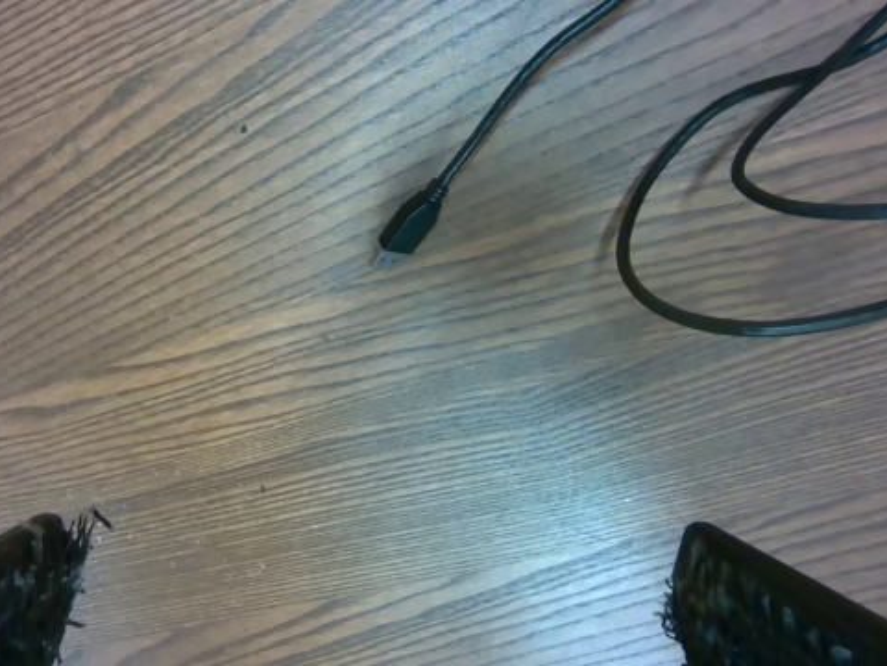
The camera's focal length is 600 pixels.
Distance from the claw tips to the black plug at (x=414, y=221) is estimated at 18.2 centimetres.
